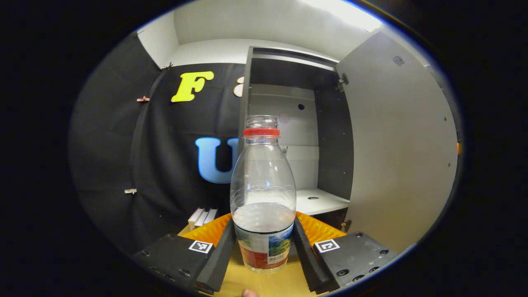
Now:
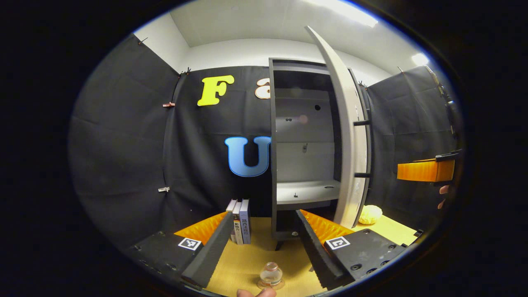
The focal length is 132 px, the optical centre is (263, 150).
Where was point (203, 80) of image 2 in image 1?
[181, 75]
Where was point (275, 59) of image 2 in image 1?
[257, 47]
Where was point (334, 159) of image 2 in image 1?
[318, 165]
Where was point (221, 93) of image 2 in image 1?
[197, 89]
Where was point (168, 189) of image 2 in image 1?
[135, 191]
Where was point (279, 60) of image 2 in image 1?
[262, 48]
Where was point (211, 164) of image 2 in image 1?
[179, 167]
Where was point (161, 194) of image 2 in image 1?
[128, 196]
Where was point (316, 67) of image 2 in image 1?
[302, 59]
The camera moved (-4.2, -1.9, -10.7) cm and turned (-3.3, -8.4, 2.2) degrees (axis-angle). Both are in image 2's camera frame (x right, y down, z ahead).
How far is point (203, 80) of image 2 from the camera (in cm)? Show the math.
Match in image 1: (181, 75)
Lens distortion: too large to triangulate
Estimated depth ≈ 88.5 cm
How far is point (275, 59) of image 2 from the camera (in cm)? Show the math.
Match in image 1: (257, 47)
Lens distortion: too large to triangulate
Estimated depth ≈ 43.4 cm
